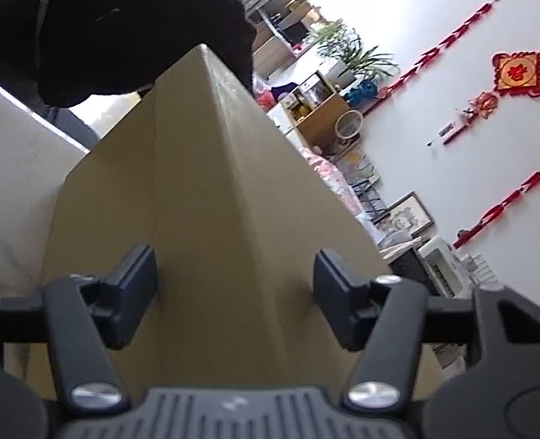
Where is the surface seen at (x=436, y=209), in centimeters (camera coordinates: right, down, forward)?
(99.3, -3.7, 271.0)

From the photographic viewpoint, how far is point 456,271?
2110 mm

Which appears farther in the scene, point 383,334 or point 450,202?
point 450,202

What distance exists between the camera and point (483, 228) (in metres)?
2.450

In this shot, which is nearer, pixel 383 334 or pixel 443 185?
pixel 383 334

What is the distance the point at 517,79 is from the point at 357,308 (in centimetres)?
314.7

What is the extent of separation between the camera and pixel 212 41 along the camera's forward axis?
87.8cm

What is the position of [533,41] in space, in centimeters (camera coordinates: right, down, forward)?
(181.4, -112.3, 267.5)

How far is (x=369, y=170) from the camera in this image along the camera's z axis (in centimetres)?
316.6

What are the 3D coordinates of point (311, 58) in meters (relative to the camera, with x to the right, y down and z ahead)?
(0.373, -1.388, 3.951)

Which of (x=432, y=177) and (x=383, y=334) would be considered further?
(x=432, y=177)

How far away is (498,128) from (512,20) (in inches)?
37.25

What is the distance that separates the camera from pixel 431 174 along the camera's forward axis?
2835mm

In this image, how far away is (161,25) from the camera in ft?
2.616

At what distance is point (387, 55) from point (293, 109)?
88.4 cm

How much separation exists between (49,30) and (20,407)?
81.2cm

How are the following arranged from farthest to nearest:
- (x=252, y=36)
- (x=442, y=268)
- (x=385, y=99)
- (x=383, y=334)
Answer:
(x=385, y=99), (x=442, y=268), (x=252, y=36), (x=383, y=334)

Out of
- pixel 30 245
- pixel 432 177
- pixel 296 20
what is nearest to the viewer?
pixel 30 245

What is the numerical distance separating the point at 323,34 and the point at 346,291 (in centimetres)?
390.8

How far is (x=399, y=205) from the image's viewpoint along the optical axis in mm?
2863

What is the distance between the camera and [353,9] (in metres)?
4.143

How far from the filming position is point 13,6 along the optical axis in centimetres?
64.7

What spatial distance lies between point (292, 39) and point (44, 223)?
4718 millimetres
